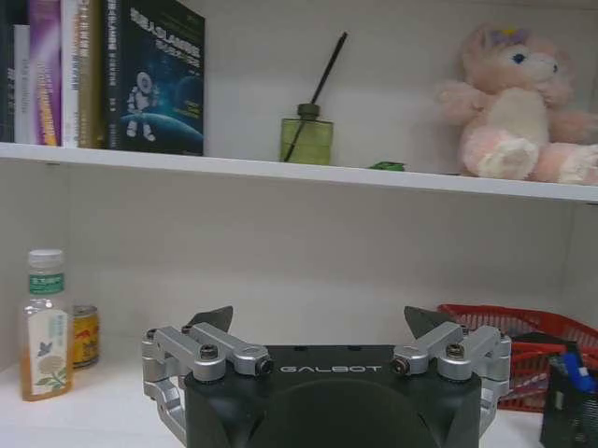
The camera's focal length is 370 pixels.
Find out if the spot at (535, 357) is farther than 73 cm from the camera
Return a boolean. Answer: False
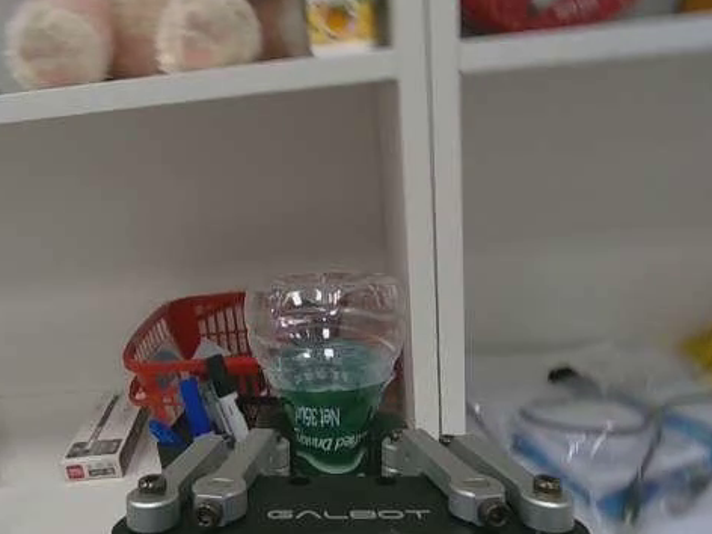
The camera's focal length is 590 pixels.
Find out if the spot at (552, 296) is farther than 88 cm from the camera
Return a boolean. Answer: False
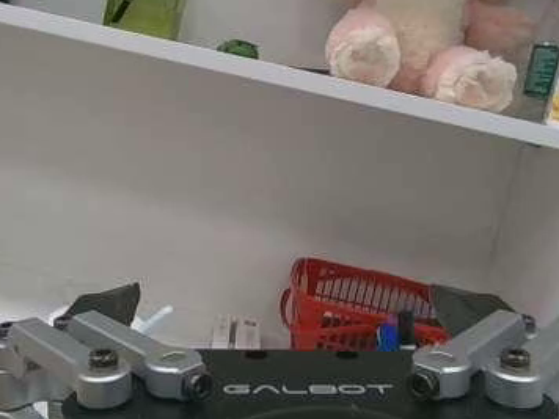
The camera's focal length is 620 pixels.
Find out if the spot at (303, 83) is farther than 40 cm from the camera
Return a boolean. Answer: True
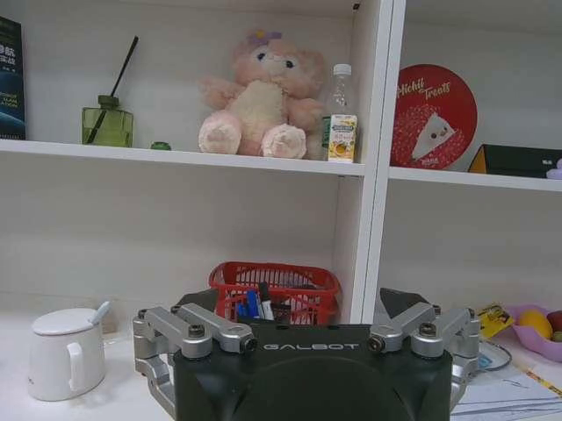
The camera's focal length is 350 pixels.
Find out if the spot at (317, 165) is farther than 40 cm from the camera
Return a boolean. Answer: True
